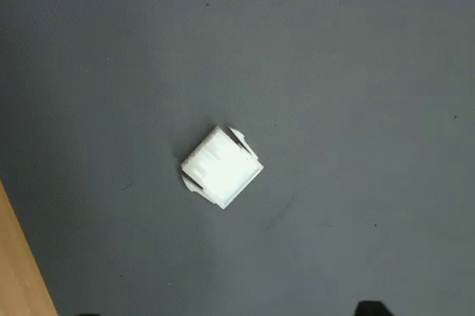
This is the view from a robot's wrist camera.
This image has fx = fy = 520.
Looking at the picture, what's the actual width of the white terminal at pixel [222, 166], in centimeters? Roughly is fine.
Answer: Looks like 3 cm.
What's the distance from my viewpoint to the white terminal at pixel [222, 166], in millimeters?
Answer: It's roughly 212 mm from the lens.
